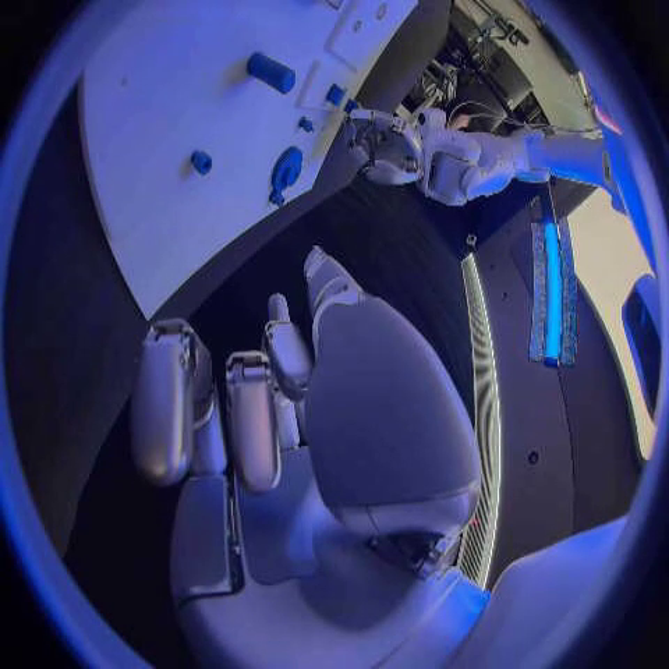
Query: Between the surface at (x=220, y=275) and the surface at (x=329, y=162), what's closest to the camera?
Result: the surface at (x=220, y=275)
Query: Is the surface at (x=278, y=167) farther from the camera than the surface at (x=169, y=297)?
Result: yes
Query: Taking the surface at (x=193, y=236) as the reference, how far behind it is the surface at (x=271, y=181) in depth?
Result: 3 inches
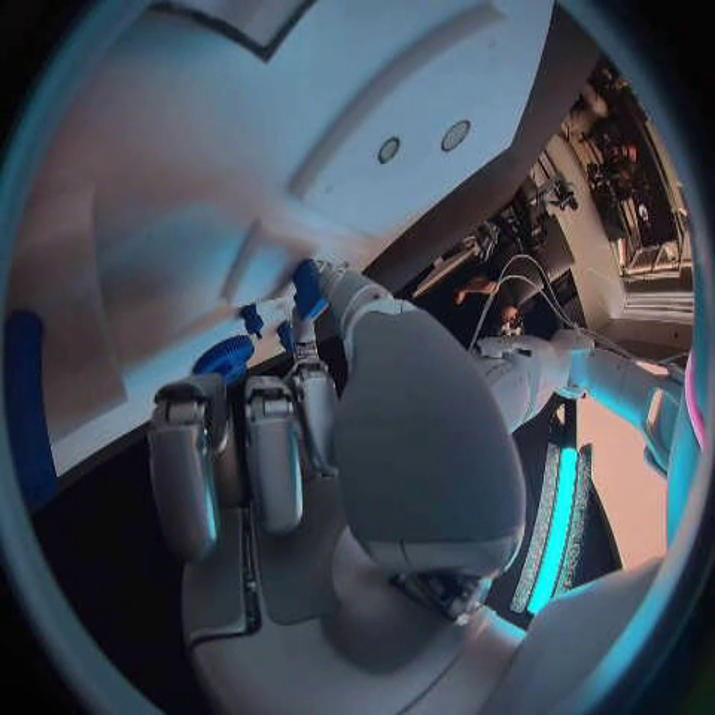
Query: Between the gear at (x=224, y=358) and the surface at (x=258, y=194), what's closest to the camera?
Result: the surface at (x=258, y=194)
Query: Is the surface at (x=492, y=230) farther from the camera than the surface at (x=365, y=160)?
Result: yes
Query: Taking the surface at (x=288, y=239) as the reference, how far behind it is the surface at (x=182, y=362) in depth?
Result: 1 inch
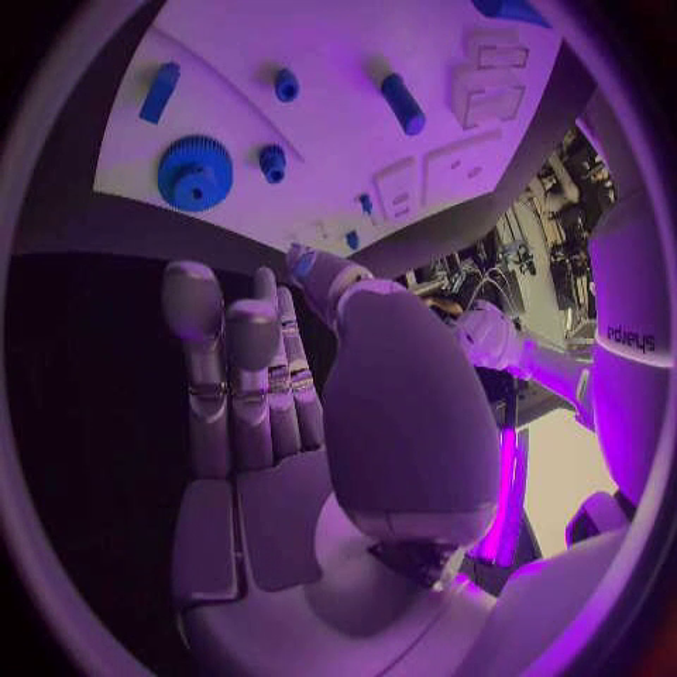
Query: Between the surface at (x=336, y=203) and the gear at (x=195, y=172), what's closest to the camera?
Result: the gear at (x=195, y=172)
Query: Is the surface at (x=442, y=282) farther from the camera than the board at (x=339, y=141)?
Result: yes
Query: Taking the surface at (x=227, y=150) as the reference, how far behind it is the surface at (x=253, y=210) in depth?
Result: 3 inches
